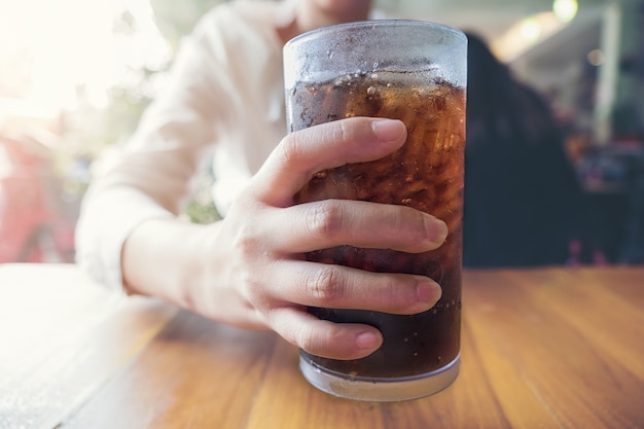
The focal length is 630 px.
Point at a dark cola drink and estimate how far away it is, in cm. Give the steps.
Position in the image: (401, 177)
Edges: (380, 20), (401, 399)
Span in the image = √((401 − 380)² + (399 − 20)²) = 380 px
True span ≈ 15.0 cm
Depth = focal length × true span / span in the image = 630 × 15.0 / 380 = 24.9 cm
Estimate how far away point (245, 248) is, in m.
0.268
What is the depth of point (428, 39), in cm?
24.3
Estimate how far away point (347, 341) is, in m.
0.241
